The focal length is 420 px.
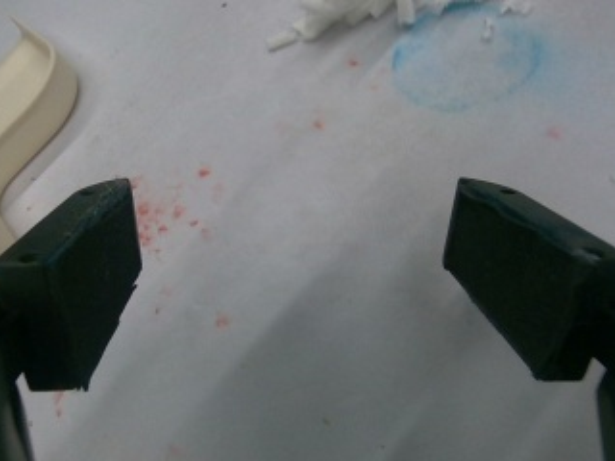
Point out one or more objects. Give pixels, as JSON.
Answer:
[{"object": "faint blue ring stain", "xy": [466, 62]}]

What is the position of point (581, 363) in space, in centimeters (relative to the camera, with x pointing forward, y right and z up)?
(7.5, 4.6, -2.3)

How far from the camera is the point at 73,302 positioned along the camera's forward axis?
0.070 metres

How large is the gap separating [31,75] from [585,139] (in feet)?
0.846

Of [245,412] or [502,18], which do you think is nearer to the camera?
[245,412]

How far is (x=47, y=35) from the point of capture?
240 mm

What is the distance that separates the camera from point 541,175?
120 millimetres

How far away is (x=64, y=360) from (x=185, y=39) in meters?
0.170

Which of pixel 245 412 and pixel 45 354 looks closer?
pixel 45 354

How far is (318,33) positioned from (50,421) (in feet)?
0.559

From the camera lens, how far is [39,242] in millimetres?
69

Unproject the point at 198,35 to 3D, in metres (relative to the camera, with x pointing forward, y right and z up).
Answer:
(0.193, -0.051, 0.092)

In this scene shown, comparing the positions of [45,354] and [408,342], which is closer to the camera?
[45,354]

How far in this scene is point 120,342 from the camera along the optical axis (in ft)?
0.435

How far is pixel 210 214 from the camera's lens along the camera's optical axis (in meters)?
0.145

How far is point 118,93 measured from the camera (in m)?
0.192

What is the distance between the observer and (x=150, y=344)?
0.129 m

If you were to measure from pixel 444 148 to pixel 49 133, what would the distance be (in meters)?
0.175
